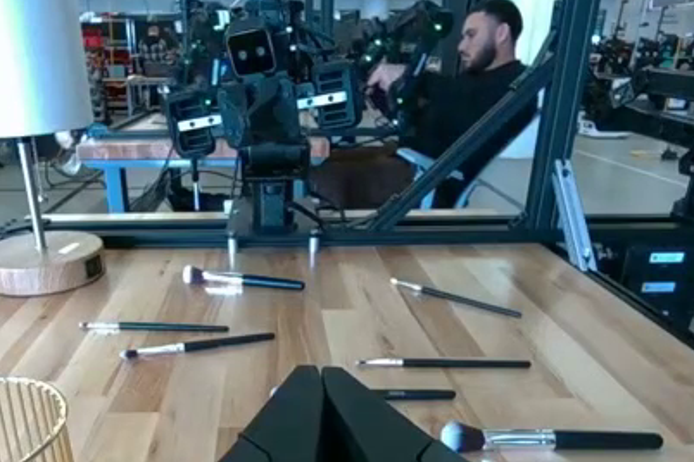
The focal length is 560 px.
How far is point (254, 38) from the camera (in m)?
0.533
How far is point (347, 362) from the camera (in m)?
0.474
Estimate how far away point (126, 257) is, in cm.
72.6
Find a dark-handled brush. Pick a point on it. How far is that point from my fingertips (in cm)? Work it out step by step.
Where the fingertips would meet: pixel (328, 398), depth ≈ 11.0 cm
Dark-handled brush: pixel (498, 440), depth ≈ 36.7 cm
Forward = object depth - fingertip depth = 36.7 - 11.0 = 25.7 cm
Right of the fingertips ≈ 13.6 cm
Down from the fingertips ≈ 7.3 cm
Total distance = √(forward² + right² + down²) = √(25.7² + 13.6² + 7.3²) = 30.0 cm
